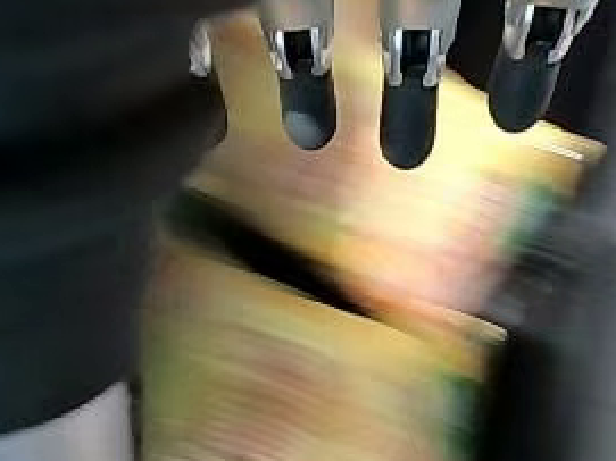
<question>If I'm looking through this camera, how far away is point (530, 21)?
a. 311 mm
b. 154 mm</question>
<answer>b</answer>
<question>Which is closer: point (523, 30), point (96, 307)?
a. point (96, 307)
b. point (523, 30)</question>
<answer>a</answer>
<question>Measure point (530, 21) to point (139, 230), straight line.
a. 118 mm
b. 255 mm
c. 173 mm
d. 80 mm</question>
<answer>a</answer>
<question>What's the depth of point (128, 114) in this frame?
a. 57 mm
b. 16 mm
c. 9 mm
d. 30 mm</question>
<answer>a</answer>
